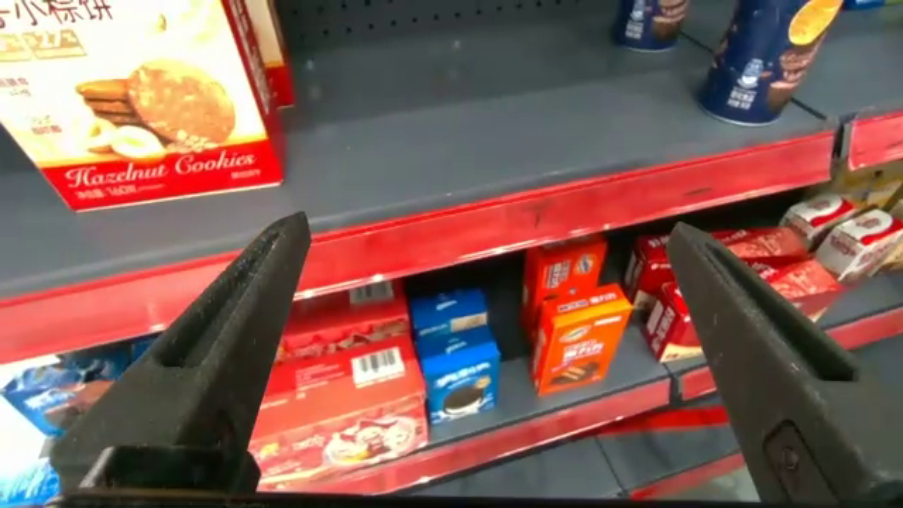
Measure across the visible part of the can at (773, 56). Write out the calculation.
True span ≈ 6.5 cm
Edges: (727, 33), (804, 71)
Apparent span = √((804 - 727)² + (71 - 33)²) = 86 px
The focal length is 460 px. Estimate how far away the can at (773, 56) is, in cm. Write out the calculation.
Distance from the camera = focal length · true span / apparent span = 460 · 6.5 / 86 = 34.8 cm
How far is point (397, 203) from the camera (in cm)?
32.3
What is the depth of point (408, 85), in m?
0.431
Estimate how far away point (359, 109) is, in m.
0.404
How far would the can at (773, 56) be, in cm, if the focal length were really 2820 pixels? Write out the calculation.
Distance from the camera = focal length · true span / apparent span = 2820 · 6.5 / 86 = 213.1 cm
